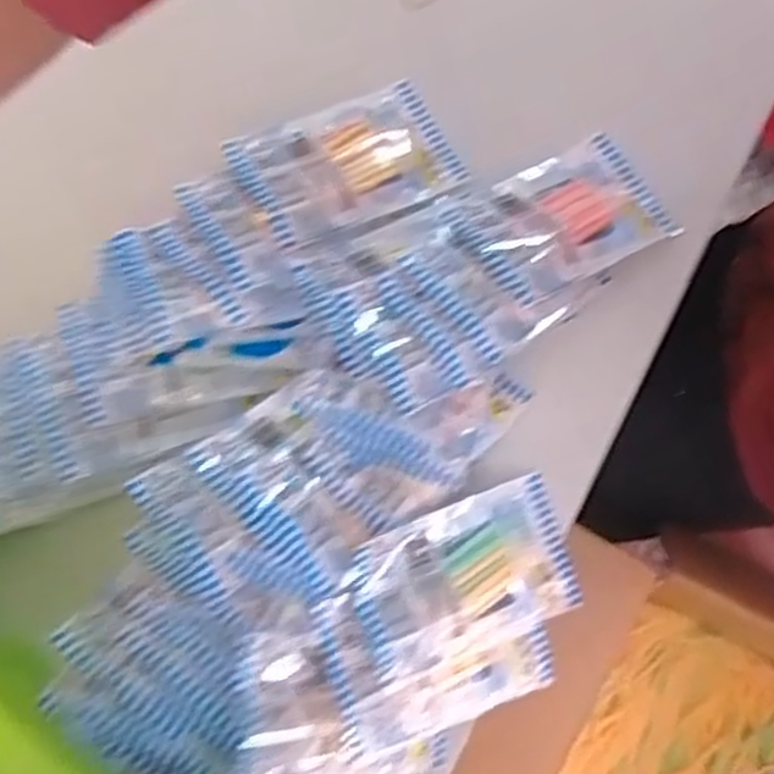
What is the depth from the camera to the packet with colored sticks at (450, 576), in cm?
40.4
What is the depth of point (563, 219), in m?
0.431
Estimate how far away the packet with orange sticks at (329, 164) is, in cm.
44.2
